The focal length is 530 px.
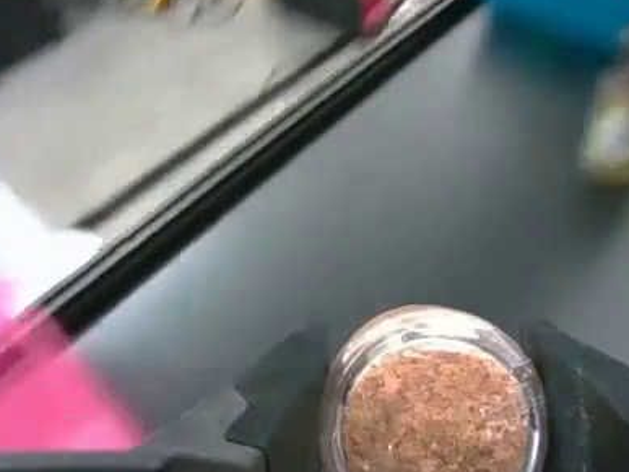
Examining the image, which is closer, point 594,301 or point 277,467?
point 277,467

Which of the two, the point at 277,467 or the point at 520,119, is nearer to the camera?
the point at 277,467

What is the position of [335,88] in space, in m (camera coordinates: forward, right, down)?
(0.458, 0.020, -0.126)

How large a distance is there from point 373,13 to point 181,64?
2.557 feet

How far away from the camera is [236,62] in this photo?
208.0 cm

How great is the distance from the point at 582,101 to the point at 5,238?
1346mm

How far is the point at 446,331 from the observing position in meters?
0.09

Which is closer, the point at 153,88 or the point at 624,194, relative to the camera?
the point at 624,194

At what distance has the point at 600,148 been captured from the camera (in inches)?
13.58

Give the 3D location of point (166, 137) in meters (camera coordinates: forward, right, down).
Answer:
(1.889, -0.498, -0.336)

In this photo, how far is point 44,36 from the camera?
93.59 inches

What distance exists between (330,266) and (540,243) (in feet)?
0.47

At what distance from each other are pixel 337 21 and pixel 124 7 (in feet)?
3.60

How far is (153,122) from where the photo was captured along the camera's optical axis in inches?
76.78

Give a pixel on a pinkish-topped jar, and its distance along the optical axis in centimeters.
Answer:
(433,415), 8.6 centimeters

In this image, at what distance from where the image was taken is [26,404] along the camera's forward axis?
0.35m

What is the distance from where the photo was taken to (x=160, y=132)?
190.9 cm

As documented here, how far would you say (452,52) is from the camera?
1.579ft
